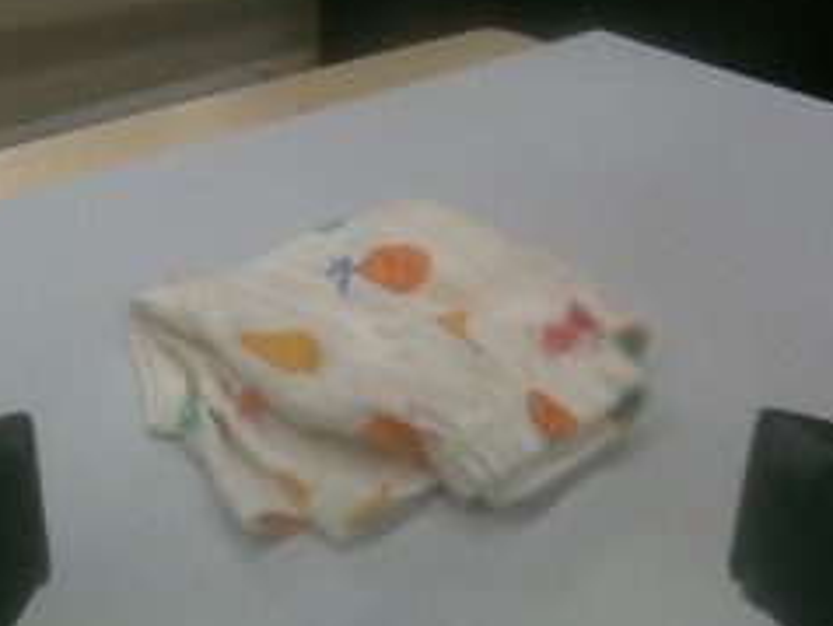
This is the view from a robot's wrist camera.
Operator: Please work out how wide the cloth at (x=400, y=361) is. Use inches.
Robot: around 6.1 inches
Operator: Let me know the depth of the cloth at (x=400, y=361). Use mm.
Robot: around 246 millimeters
